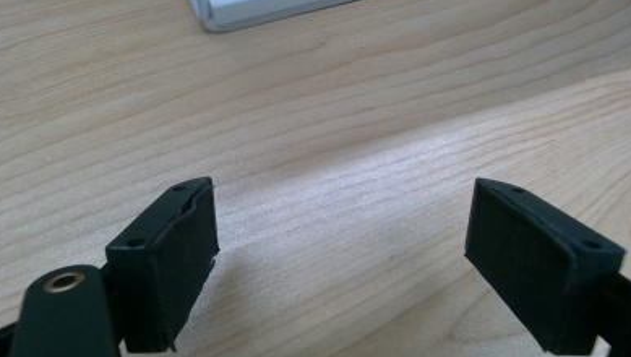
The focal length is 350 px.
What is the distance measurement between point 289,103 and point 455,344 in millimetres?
104

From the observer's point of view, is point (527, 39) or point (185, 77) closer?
point (185, 77)

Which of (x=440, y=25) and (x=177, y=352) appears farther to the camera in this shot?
(x=440, y=25)

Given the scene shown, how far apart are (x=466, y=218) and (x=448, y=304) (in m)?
0.03

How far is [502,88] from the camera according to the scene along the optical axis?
155 mm

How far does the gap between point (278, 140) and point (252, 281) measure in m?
0.05

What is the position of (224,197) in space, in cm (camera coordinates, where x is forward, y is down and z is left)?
(12.4, 0.7, 3.2)

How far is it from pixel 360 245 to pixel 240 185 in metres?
0.05

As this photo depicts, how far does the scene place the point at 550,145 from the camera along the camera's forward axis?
14.1 centimetres

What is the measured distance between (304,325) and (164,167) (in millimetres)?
74

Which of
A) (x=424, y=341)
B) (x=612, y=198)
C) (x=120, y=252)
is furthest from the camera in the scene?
(x=612, y=198)

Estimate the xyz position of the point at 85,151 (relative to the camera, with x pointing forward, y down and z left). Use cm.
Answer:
(13.0, -1.0, 8.7)

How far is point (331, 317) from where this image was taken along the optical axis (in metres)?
0.11

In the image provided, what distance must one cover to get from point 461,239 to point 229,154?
0.288ft

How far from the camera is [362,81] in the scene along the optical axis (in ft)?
0.50

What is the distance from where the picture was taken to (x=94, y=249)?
112mm

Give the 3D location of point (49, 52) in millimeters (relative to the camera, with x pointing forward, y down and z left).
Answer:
(154, -56, 120)

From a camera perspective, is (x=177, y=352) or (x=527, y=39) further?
(x=527, y=39)

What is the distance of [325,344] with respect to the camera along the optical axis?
0.10 meters

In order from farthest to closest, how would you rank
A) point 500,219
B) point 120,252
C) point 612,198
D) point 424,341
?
point 612,198 → point 424,341 → point 500,219 → point 120,252

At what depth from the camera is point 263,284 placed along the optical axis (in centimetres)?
11.0

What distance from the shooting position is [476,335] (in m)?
0.11

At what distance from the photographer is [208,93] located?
0.481 feet
